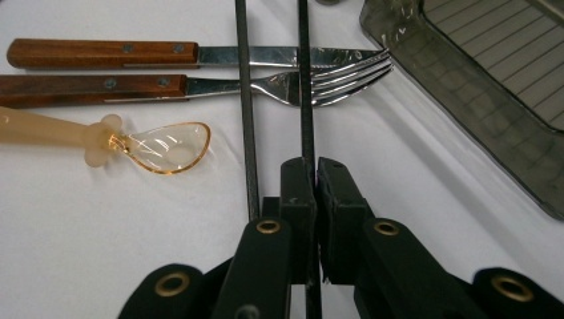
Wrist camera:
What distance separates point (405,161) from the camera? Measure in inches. 5.4 in
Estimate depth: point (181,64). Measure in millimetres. 155 mm
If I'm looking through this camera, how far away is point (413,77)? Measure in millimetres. 157 mm
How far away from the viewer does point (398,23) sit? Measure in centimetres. 14.7 cm
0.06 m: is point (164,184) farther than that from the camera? yes
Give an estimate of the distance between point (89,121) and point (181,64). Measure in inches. 2.2 in
